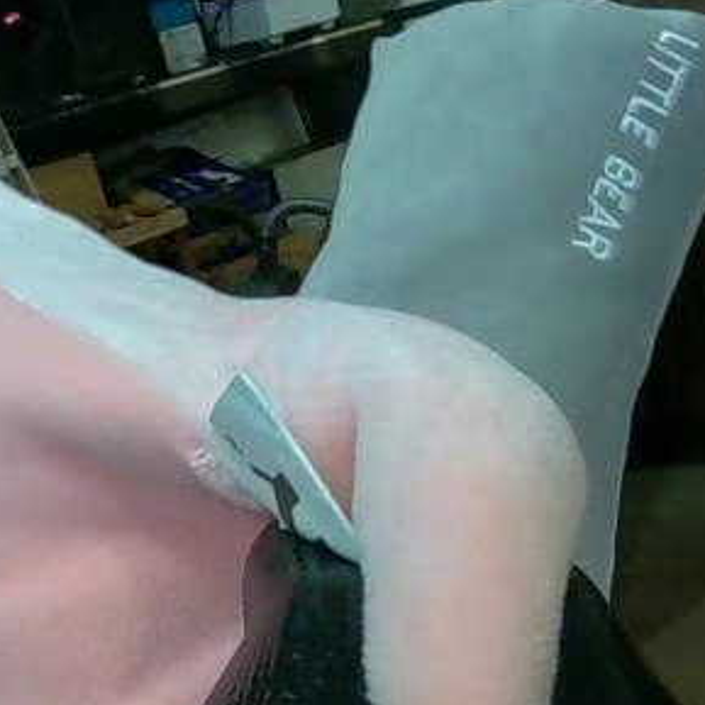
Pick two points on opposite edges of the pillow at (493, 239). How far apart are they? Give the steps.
Physical span: about 20.0 cm
Edges: (341, 188), (669, 298)
Span in pixels = sqrt((669 - 341)^2 + (298 - 188)^2) = 346 px
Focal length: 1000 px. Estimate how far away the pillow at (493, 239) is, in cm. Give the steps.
Distance from the camera = focal length * physical span / span in pixels = 1000 * 20.0 / 346 = 57.8 cm
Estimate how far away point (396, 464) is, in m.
0.068
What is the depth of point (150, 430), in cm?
11.4
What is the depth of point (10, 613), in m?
0.124
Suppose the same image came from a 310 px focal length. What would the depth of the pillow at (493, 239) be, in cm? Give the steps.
Distance from the camera = focal length * physical span / span in pixels = 310 * 20.0 / 346 = 17.9 cm
